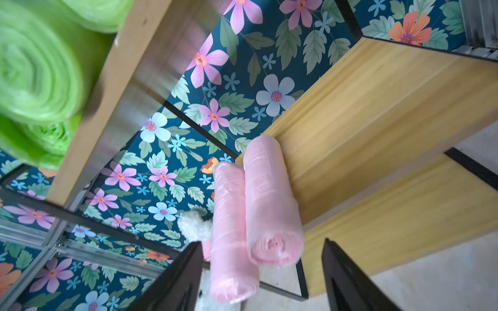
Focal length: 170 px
> Tell me if the pale pink roll at <275, 234> would slide into a 10 centimeters opening without touching the sides. (Y/N)
Y
> What is the depth value of the pale pink roll at <275, 234>, in cm? Just the number.
12.8
> The pale pink roll at <275, 234>, length end to end, in cm? Just the number.
13.4
